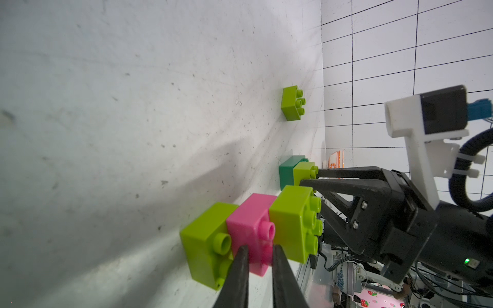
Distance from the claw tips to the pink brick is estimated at 1.8 centimetres.
